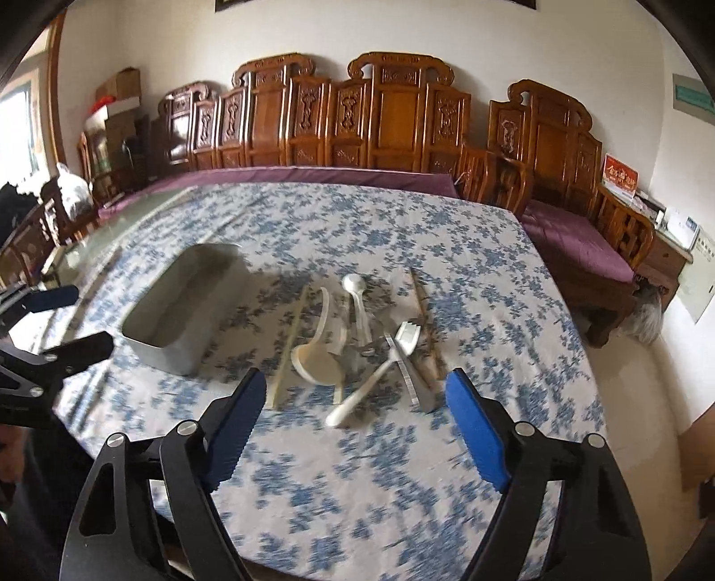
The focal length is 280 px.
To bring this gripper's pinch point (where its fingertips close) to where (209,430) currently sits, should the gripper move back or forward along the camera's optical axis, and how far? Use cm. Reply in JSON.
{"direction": "back", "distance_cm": 5.9}

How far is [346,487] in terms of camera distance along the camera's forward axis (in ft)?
0.669

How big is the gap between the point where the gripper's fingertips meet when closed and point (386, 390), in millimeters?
165

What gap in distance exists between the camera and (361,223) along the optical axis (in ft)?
1.825

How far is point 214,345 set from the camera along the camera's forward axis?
1.038 ft

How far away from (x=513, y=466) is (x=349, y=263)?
0.408 m

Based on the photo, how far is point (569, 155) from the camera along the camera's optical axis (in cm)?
95.4

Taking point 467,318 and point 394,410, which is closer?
point 394,410

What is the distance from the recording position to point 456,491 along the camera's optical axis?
19.6cm

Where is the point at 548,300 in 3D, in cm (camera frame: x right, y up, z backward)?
(33.3, 0.2, -39.4)

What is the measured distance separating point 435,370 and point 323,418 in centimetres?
13.5

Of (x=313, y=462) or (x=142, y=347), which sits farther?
(x=142, y=347)

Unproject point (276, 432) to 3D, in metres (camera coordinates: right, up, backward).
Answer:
(-0.078, -0.129, -0.241)

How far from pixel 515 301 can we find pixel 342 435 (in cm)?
33.0

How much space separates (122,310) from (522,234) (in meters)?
0.859

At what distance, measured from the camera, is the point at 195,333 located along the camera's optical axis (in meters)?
0.278

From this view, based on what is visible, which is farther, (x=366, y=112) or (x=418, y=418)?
(x=366, y=112)

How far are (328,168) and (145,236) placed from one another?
927 mm

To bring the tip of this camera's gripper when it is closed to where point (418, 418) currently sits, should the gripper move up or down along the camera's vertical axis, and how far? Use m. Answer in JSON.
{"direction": "down", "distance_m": 0.082}

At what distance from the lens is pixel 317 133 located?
1.219 metres

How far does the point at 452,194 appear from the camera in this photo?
100.3cm

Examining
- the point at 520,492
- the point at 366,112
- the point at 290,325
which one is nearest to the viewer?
the point at 520,492

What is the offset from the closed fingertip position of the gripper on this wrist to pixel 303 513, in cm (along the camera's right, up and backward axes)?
(-4.6, -14.6, -5.3)

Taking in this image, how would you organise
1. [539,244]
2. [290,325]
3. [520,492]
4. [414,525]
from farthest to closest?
[539,244] > [290,325] > [414,525] > [520,492]

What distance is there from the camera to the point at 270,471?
0.689ft

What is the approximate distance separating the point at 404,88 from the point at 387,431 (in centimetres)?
141.2

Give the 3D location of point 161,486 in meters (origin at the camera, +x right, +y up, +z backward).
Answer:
(-0.196, -0.185, -0.176)
